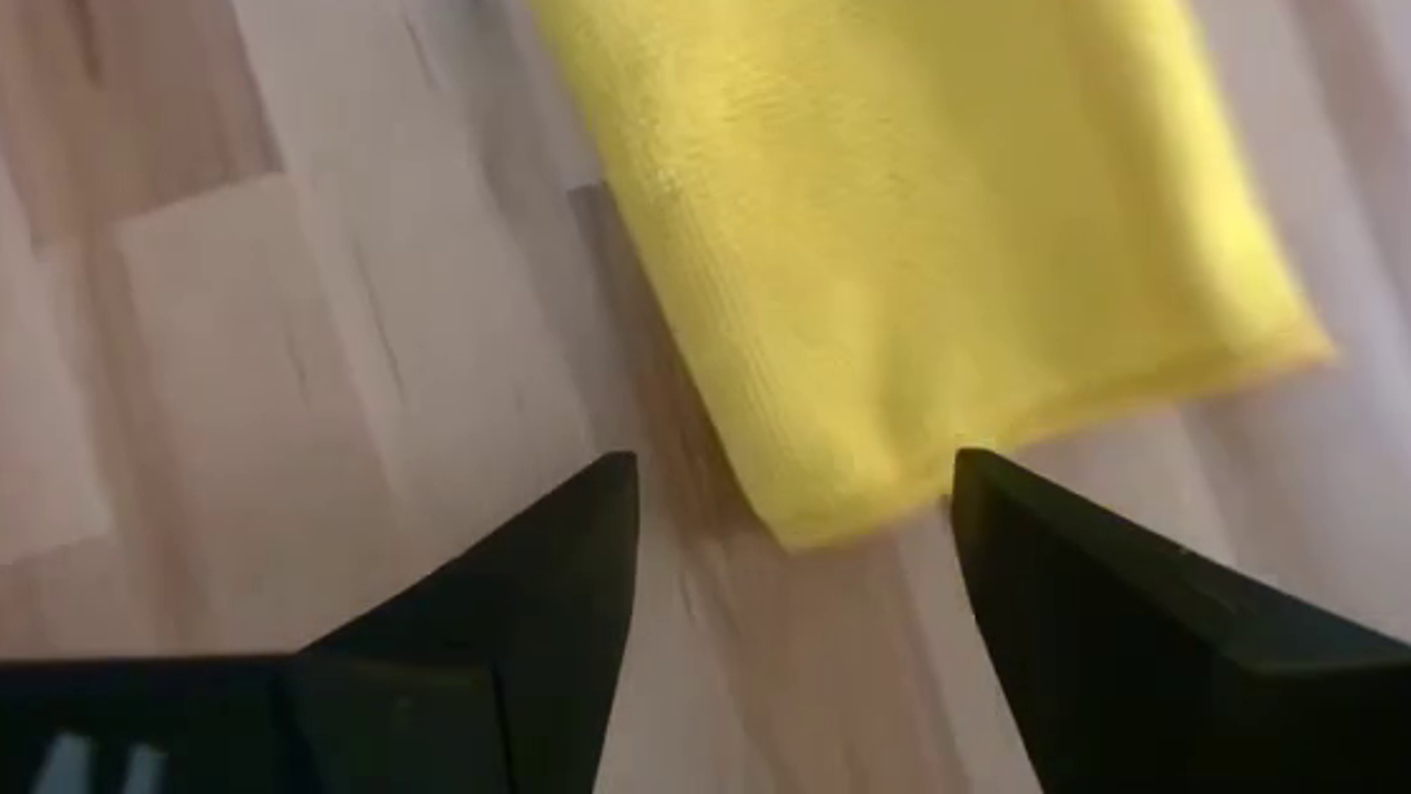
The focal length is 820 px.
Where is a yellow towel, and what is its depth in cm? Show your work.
Location: (890, 76)
Opposite edges: (634, 234), (1182, 9)
Size in pixels = √((1182 − 634)² + (234 − 9)²) = 592 px
Real size ≈ 9.6 cm
Distance = focal length × real size ÷ size in pixels = 820 × 9.6 ÷ 592 = 13.3 cm
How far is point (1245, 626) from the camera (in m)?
0.062
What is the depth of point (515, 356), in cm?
13.9
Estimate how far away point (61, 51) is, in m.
0.137
